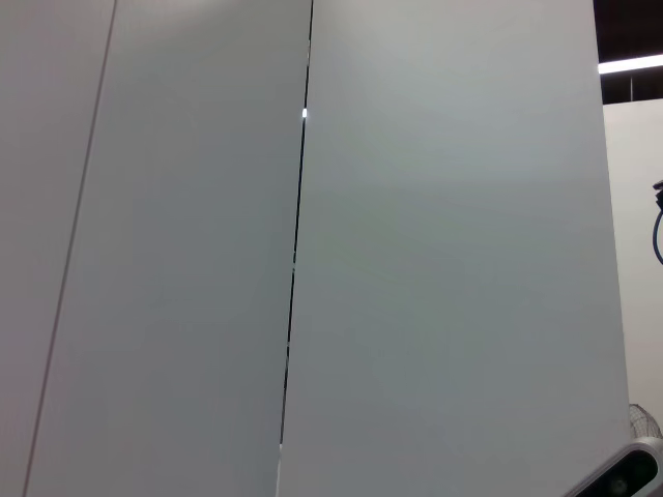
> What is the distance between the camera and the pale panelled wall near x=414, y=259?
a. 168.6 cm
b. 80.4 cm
b
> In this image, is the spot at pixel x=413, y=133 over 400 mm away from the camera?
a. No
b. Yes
b
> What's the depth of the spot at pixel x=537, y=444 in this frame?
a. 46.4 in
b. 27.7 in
b
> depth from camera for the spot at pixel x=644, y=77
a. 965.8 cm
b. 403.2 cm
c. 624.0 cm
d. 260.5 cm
b
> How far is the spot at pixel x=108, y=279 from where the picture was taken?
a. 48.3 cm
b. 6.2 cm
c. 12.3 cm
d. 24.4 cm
a
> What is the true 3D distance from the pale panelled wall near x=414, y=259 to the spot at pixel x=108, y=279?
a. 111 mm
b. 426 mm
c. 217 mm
b
